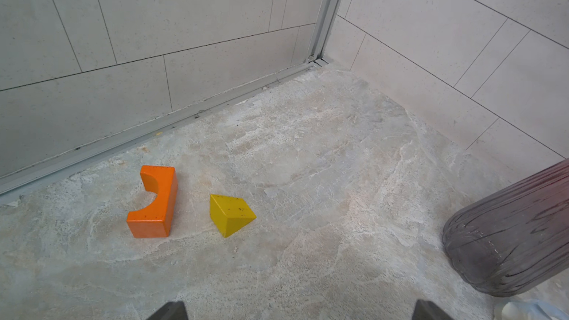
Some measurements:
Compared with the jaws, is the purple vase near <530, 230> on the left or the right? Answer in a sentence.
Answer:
For alignment with the purple vase near <530, 230>, the direction of travel is right.
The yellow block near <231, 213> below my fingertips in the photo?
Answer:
No.
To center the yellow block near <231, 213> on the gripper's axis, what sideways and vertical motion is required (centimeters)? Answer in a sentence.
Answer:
To center the yellow block near <231, 213> on the tool axis, the gripper moves 6.6 centimeters left and 5.2 centimeters down.
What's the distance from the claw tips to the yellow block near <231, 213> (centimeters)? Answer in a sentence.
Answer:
The yellow block near <231, 213> lies roughly 15.3 centimeters from the fingertips.
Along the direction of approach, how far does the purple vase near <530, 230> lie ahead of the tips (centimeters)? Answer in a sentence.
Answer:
Looking down the gripper's axis, the fingertips are behind the purple vase near <530, 230> by 13.1 centimeters.
